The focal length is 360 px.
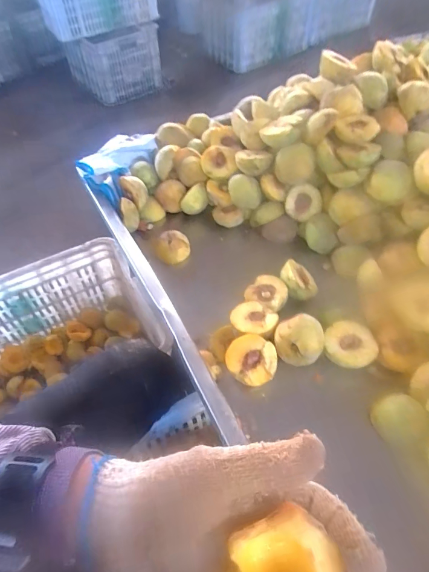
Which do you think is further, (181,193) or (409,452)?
(181,193)

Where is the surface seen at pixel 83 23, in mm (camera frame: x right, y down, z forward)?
(-683, -1333, 1917)

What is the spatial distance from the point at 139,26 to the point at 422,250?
225.7 cm

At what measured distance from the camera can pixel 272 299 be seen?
0.517 m

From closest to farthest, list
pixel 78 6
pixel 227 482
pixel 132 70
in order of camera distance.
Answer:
pixel 227 482, pixel 78 6, pixel 132 70

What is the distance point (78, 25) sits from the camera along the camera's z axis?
1.919 meters

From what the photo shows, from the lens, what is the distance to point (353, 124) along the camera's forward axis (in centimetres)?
59.4

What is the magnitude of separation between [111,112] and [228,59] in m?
0.795

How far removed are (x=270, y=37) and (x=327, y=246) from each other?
206.2 cm

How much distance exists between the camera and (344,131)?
590mm

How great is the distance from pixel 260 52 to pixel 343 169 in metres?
2.031

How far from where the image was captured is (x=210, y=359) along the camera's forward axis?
1.551ft

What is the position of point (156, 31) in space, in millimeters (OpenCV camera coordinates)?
(-344, -1447, 2179)

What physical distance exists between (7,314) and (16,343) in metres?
0.086

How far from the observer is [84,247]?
2.702ft

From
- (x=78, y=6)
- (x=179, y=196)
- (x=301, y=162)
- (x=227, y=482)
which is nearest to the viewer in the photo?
(x=227, y=482)

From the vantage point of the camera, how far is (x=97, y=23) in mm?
1999

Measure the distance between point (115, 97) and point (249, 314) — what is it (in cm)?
208.5

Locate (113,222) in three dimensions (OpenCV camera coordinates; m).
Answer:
(-0.174, -0.105, 0.608)

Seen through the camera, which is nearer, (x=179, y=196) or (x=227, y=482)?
(x=227, y=482)

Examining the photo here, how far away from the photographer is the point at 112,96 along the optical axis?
2122 mm

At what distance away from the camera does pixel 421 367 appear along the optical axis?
444 mm

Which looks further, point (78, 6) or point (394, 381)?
point (78, 6)
